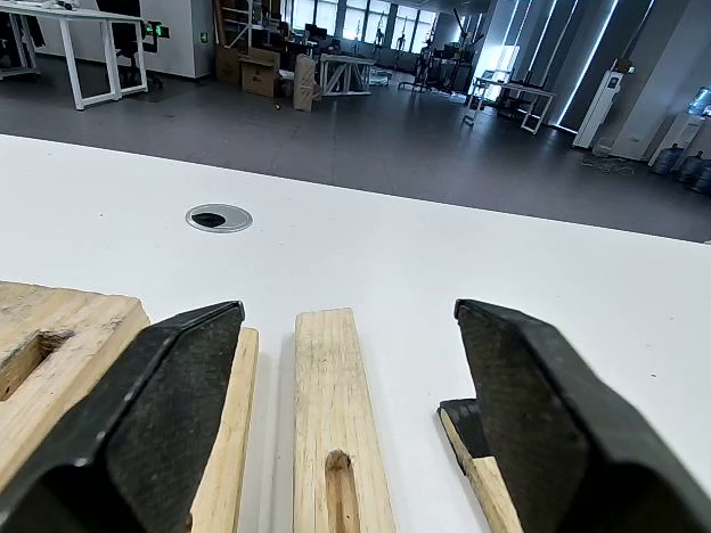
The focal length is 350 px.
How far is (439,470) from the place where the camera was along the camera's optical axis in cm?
16.1

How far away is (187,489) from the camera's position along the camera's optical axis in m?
0.07

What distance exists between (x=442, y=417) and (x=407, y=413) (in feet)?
0.06

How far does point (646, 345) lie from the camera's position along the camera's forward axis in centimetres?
27.8

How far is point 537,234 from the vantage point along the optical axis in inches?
17.13

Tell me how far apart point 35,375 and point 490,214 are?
46.3 centimetres

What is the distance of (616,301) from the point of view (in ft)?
1.08

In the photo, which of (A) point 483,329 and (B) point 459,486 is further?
(B) point 459,486

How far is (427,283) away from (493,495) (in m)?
0.18

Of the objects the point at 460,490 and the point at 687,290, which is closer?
the point at 460,490

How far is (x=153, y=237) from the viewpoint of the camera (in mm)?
283

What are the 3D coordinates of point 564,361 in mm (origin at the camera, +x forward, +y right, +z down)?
(62, 38, 17)

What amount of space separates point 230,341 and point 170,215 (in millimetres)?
270

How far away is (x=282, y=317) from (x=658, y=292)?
15.21 inches

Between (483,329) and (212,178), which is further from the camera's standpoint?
(212,178)

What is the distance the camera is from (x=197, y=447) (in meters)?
0.07

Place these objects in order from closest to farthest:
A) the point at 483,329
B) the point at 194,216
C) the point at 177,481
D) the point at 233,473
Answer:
1. the point at 177,481
2. the point at 483,329
3. the point at 233,473
4. the point at 194,216

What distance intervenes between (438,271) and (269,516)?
23.6 centimetres

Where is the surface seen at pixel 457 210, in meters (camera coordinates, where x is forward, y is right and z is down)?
(0.453, 0.132, -0.072)

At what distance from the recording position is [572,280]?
349 mm

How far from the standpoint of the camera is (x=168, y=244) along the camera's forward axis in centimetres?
27.9

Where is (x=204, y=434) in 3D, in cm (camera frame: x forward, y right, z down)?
(7.4, -3.3, 3.7)

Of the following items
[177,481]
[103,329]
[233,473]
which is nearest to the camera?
[177,481]
